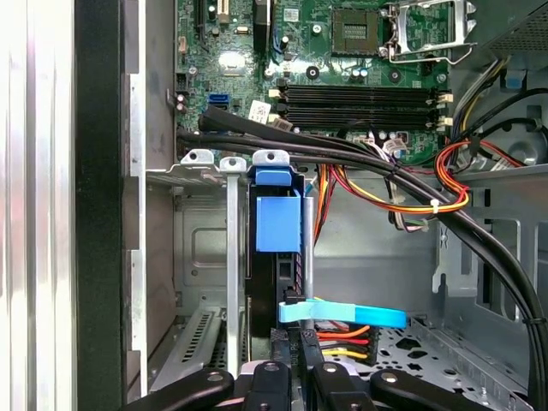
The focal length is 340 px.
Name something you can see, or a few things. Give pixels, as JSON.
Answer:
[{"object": "flat blue data cable", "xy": [347, 316]}]

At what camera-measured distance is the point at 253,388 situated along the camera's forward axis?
99mm

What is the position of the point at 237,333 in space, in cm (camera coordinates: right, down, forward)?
(-1.8, 6.0, 16.4)

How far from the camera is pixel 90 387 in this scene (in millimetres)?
140

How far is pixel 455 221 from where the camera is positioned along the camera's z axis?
22.7 cm

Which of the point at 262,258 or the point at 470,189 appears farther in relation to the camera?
the point at 470,189

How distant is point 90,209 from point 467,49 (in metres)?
0.314

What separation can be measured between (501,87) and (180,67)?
11.69 inches

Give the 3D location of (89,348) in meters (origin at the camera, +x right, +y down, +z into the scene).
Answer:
(-0.077, 0.058, 0.139)

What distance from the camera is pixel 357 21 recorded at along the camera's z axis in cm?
30.0

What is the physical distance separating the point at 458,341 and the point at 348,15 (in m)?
0.298

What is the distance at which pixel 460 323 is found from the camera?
0.959 feet

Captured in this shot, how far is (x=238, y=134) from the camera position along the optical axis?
0.236 metres

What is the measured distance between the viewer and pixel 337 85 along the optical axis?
30.0cm

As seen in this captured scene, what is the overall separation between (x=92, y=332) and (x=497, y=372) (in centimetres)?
25.0

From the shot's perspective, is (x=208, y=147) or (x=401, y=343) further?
(x=401, y=343)

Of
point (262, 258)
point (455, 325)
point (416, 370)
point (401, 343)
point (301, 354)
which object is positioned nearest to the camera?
point (301, 354)

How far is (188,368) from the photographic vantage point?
0.639 feet
